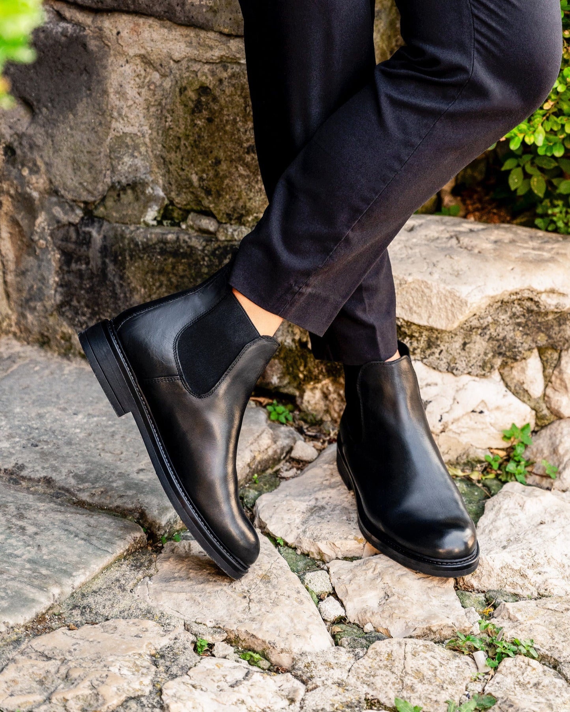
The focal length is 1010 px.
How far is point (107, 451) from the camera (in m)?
1.180
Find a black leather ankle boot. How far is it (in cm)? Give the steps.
Pixel: (188, 402)
Opposite edges: (165, 297), (233, 577)
Size in pixels = sqrt((233 - 165)^2 + (577 - 297)^2) = 288 px
Real size: about 28.0 cm
Depth = focal length * real size / size in pixels = 1010 * 28.0 / 288 = 98.2 cm
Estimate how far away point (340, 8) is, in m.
0.915
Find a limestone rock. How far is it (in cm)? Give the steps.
Pixel: (239, 601)
Opposite edges: (157, 570), (332, 642)
Size in pixels = sqrt((332 - 157)^2 + (642 - 570)^2) = 189 px
Real size: about 17.9 cm
Depth = focal length * real size / size in pixels = 1010 * 17.9 / 189 = 95.7 cm
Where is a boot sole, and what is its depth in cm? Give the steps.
Pixel: (136, 403)
Opposite edges: (89, 329), (232, 576)
Size in pixels = sqrt((232 - 89)^2 + (576 - 329)^2) = 285 px
Real size: about 28.3 cm
Depth = focal length * real size / size in pixels = 1010 * 28.3 / 285 = 100.3 cm
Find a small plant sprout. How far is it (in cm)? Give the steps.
Pixel: (492, 645)
Opposite edges: (449, 642), (536, 651)
Size in pixels = sqrt((536 - 449)^2 + (651 - 642)^2) = 87 px
Real size: about 8.0 cm
Depth = focal length * real size / size in pixels = 1010 * 8.0 / 87 = 92.9 cm
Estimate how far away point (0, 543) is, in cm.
98.0
